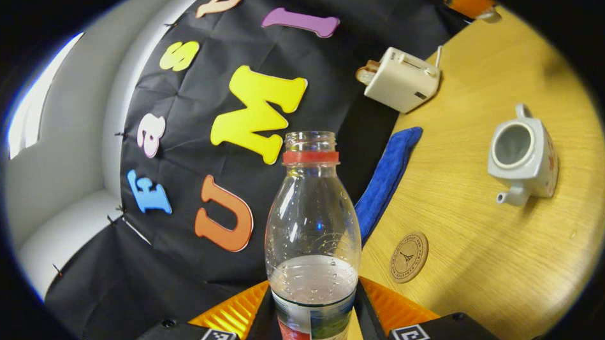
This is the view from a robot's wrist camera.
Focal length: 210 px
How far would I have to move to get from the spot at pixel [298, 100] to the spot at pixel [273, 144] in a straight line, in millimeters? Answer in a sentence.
Going straight from the spot at pixel [298, 100] to the spot at pixel [273, 144] covers 179 mm.
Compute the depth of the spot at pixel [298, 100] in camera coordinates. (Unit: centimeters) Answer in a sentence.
Looking through the camera, the spot at pixel [298, 100] is about 62.1 cm away.
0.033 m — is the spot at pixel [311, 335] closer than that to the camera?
no
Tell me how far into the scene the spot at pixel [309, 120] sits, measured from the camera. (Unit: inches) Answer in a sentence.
The distance from the camera to the spot at pixel [309, 120] is 24.5 in.
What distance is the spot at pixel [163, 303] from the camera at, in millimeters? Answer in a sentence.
The estimated depth of the spot at pixel [163, 303] from the camera is 519 mm.
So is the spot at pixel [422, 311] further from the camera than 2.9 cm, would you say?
yes
